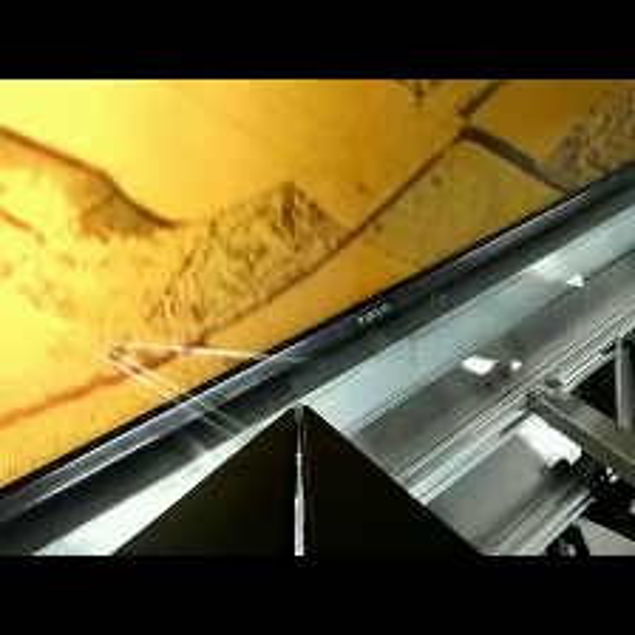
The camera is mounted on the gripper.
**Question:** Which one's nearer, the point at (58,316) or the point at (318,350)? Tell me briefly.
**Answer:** Going with the point at (58,316).

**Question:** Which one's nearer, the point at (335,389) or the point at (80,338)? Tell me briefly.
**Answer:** Going with the point at (80,338).

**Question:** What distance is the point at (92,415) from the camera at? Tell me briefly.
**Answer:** It's about 337 millimeters away.

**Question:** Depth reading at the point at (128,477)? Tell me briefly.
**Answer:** 350 millimeters, roughly.

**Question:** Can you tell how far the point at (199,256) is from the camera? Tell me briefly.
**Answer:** It's 353 millimeters away.

